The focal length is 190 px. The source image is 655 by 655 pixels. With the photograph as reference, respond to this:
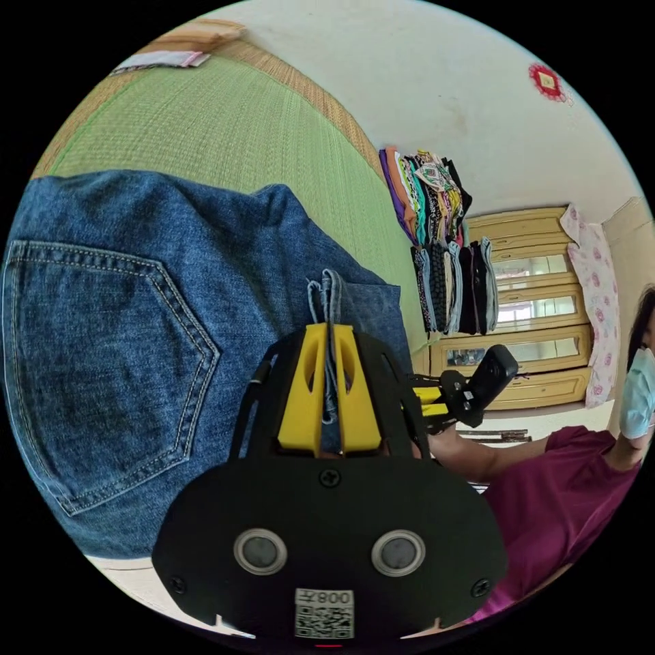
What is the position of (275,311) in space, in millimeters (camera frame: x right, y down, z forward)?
(-77, -30, 254)

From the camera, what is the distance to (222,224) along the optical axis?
192 millimetres

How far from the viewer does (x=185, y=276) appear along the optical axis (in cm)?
15.5

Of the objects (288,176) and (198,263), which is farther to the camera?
(288,176)

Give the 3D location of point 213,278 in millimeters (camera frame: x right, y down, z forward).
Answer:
(-124, -57, 175)

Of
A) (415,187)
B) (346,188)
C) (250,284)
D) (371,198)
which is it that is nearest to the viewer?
(250,284)

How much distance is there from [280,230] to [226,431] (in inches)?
11.78

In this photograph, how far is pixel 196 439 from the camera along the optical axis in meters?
0.146

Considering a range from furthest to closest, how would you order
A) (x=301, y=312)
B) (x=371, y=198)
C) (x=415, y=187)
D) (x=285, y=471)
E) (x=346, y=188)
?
(x=415, y=187), (x=371, y=198), (x=346, y=188), (x=301, y=312), (x=285, y=471)

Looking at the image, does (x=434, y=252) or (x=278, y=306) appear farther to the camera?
(x=434, y=252)

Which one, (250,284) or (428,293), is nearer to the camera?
(250,284)

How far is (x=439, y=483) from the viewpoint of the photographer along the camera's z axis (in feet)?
0.141

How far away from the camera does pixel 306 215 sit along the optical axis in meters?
0.309

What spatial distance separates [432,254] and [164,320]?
4.361ft

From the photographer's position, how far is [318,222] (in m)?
0.394

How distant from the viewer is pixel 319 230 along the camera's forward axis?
35.1 centimetres

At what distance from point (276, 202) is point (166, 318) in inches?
9.15

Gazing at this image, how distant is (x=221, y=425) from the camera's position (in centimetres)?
16.9

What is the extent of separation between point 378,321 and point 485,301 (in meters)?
0.960

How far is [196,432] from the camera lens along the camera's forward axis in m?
0.149

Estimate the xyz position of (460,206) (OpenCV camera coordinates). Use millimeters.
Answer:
(727, -717, 799)

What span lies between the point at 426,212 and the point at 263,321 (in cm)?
117.5

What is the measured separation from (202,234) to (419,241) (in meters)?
1.419
